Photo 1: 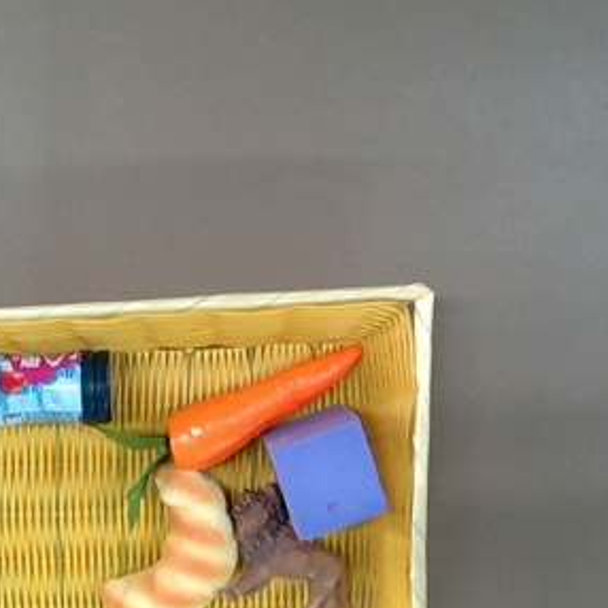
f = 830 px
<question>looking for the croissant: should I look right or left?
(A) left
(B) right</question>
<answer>A</answer>
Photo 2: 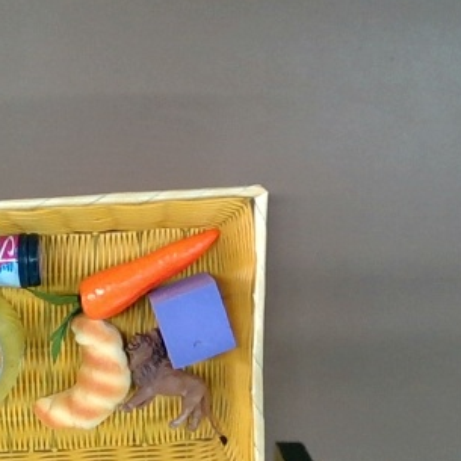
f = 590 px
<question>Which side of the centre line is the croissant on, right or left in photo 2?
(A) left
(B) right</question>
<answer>A</answer>
